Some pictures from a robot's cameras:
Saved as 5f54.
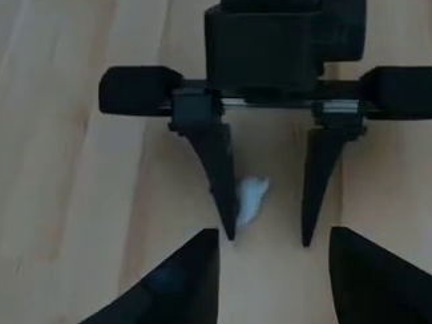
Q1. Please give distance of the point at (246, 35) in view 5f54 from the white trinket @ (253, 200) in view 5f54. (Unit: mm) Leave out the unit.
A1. 116

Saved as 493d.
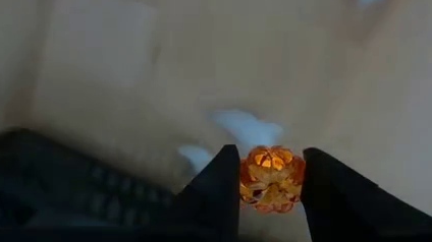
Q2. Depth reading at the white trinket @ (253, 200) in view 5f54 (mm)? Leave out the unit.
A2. 278

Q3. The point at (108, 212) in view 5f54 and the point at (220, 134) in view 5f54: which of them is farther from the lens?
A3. point at (108, 212) in view 5f54

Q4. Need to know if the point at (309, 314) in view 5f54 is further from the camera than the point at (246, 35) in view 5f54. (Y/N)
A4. Y.

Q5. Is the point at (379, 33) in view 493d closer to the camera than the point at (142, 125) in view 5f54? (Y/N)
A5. Y.

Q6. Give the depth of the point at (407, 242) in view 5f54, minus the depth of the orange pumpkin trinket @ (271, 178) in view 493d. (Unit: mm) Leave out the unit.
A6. 154

